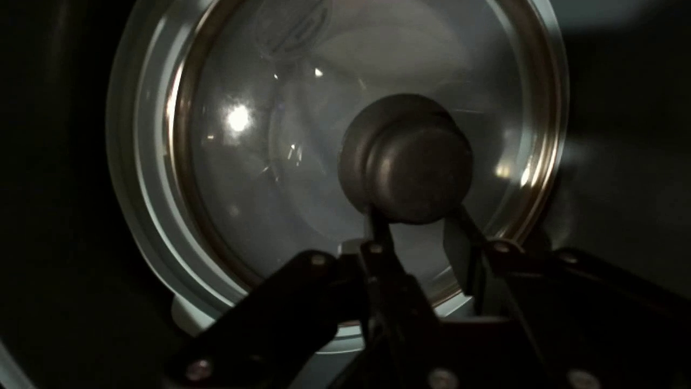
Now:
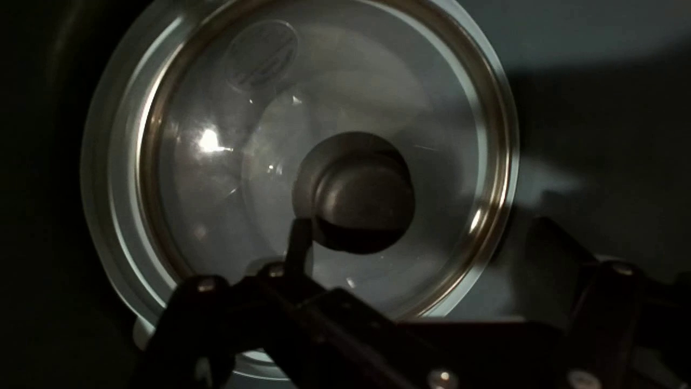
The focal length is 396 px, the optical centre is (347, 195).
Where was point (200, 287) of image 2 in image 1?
on the gripper
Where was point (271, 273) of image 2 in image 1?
on the gripper
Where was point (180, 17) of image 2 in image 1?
out of view
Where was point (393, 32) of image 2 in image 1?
out of view
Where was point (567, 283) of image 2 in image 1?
on the gripper
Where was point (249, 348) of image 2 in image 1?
on the gripper
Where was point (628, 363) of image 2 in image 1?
on the gripper
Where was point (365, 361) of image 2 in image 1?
on the gripper
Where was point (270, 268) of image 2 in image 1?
on the gripper
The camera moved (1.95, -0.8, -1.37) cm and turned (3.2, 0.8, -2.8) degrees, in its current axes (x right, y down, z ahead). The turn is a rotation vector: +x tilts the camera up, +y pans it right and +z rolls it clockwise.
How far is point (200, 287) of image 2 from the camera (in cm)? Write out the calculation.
Same point in image 1: it moves with the camera, so can't triangulate
Depth ~ 10.4 cm
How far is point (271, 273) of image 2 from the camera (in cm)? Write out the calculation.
Same point in image 1: it moves with the camera, so can't triangulate
Depth ~ 11.3 cm
